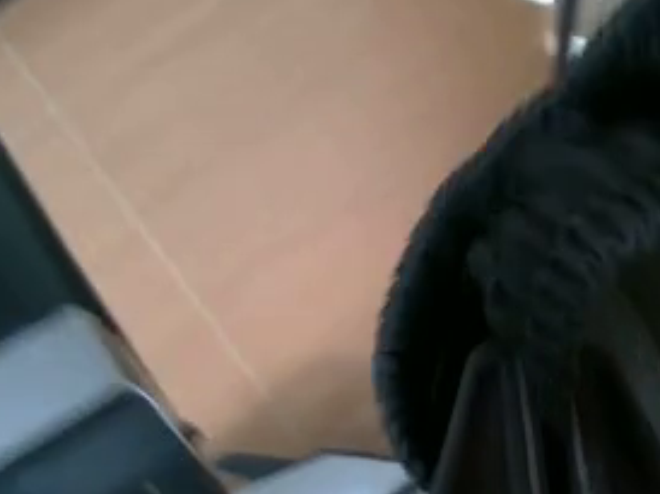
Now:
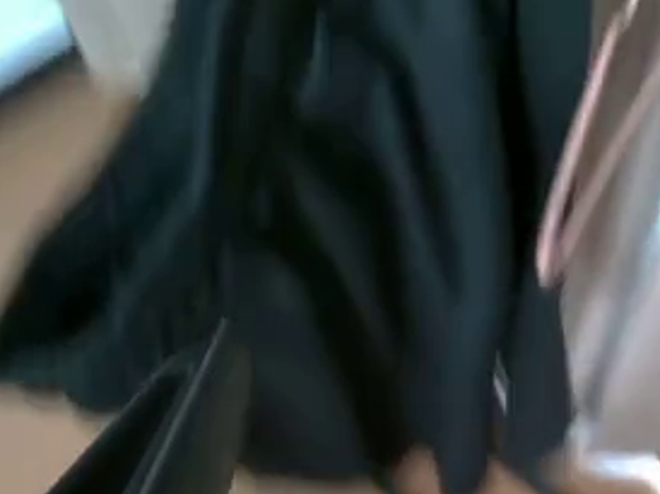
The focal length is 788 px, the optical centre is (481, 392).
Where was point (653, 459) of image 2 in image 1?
out of view
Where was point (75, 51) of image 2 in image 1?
out of view
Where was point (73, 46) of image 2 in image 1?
out of view
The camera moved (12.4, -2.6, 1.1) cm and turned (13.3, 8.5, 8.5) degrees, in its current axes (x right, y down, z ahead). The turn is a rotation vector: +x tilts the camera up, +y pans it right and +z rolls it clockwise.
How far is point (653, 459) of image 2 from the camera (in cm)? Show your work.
Same point in image 1: out of view, so can't triangulate
Depth by eye ~ 130.1 cm
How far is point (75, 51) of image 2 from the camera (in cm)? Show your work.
Same point in image 1: out of view, so can't triangulate
Depth by eye ~ 172.2 cm
